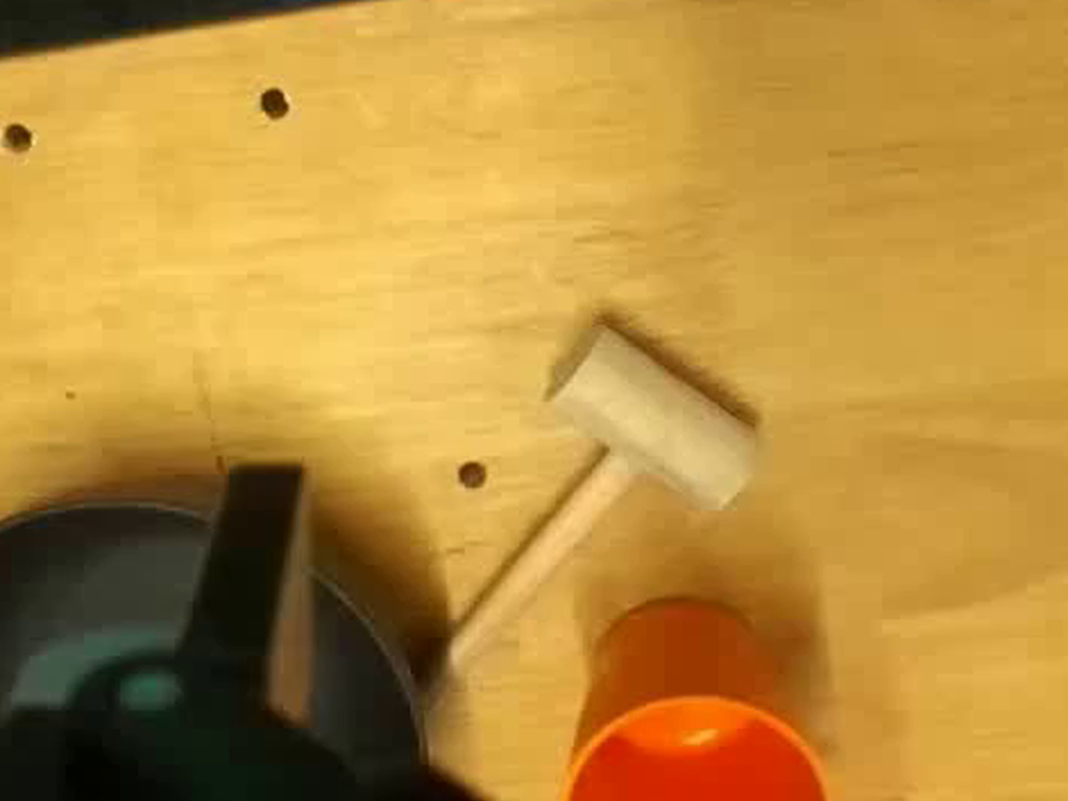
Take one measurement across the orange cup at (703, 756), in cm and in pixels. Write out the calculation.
Physical size ≈ 7.8 cm
Opposite edges: (572, 756), (815, 756)
Apparent size = 815 − 572 = 243 px
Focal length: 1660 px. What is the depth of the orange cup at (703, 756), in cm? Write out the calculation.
Distance from the camera = focal length × physical size ÷ apparent size = 1660 × 7.8 ÷ 243 = 53.3 cm
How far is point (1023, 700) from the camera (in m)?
0.542
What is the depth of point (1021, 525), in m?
0.524
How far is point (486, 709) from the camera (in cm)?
55.8
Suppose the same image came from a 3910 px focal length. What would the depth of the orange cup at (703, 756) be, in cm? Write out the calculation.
Distance from the camera = focal length × physical size ÷ apparent size = 3910 × 7.8 ÷ 243 = 125.5 cm
